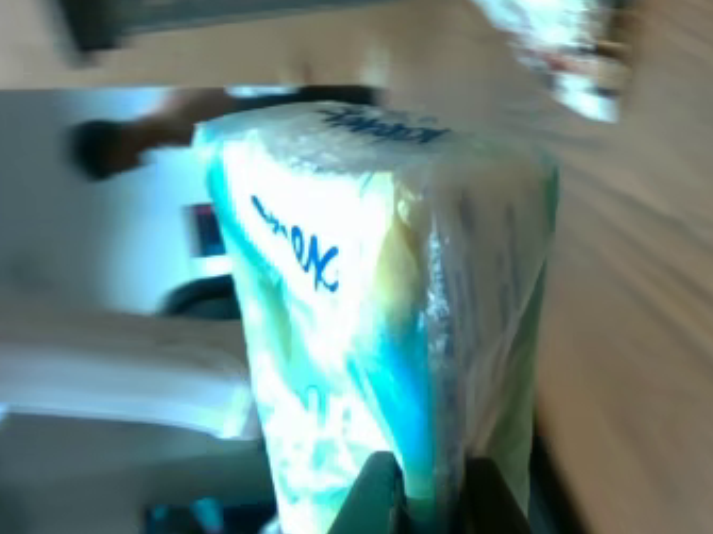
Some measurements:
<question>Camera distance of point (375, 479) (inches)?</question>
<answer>3.3</answer>
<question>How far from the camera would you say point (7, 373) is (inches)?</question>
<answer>15.9</answer>
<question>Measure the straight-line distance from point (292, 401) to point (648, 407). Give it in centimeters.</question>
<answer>20.7</answer>
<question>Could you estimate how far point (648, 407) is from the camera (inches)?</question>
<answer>10.9</answer>
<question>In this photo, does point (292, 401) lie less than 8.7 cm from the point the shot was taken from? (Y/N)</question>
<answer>N</answer>
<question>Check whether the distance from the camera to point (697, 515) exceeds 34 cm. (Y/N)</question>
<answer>N</answer>
